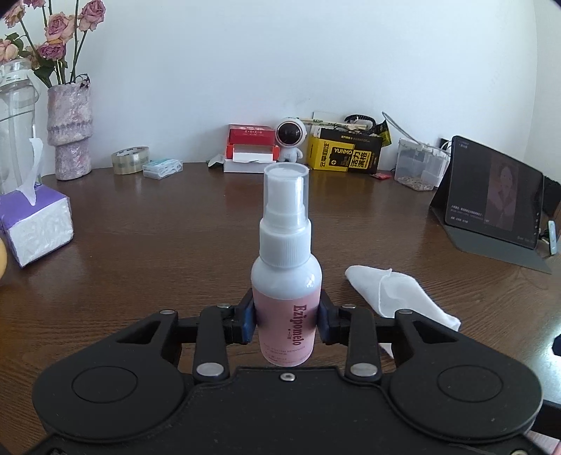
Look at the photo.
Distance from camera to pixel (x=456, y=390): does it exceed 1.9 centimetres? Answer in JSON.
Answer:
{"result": true}
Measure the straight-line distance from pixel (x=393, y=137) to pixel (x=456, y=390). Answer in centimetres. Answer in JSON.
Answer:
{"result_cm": 78.1}
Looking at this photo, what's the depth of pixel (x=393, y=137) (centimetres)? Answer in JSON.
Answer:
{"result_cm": 70.3}
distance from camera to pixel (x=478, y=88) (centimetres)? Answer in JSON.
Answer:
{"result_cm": 71.1}
